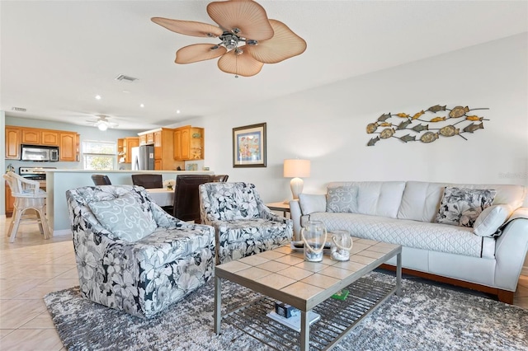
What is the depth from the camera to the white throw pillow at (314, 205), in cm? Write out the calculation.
Edges: (299, 203), (326, 203)
Physical span across the view ≈ 34.2 cm
Span in pixels = 326 - 299 = 27 px
Focal length ≈ 280 px
Depth = focal length × physical span / span in pixels = 280 × 34.2 / 27 = 354.7 cm
